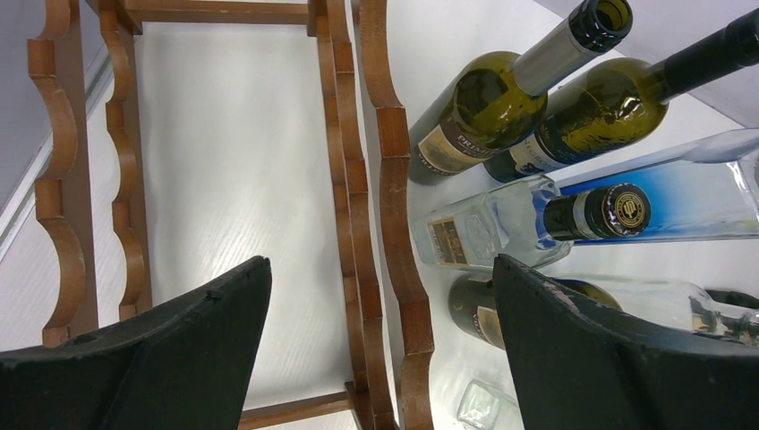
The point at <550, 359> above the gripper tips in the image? No.
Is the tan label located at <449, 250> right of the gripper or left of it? Right.
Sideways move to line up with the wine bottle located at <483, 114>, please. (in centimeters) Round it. 8 centimetres right.
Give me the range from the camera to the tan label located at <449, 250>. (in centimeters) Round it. About 36 centimetres.
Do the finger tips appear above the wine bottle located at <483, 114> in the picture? No.
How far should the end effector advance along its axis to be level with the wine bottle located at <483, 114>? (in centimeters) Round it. About 16 centimetres.
